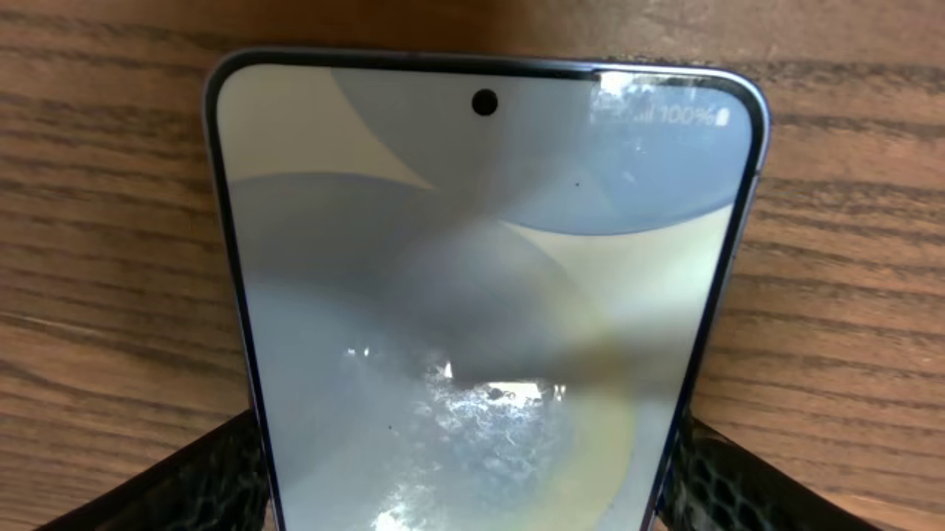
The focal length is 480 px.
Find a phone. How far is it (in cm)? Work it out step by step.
Location: (483, 207)
Edge pixels: (235, 289), (722, 289)
Span in the image = 722 - 235 = 487 px
True span ≈ 7.2 cm
Distance from the camera = focal length * true span / span in the image = 480 * 7.2 / 487 = 7.1 cm
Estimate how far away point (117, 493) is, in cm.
6.2
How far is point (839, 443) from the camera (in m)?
0.098
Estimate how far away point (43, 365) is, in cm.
9.2
